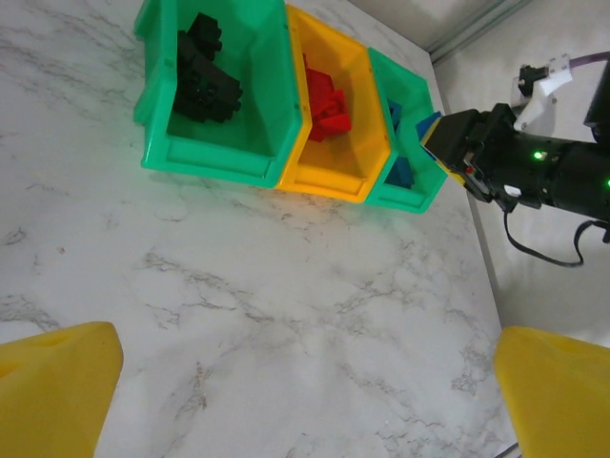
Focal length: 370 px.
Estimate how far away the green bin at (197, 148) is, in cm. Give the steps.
Real size ~ 12.8 cm
Opposite edges: (142, 93), (297, 93)
Size in the image = 297 - 142 = 155 px
Depth = focal length * real size / size in the image = 370 * 12.8 / 155 = 30.6 cm
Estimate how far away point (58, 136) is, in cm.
27.1
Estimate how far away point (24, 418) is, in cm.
6.3
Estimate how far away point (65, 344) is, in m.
0.08
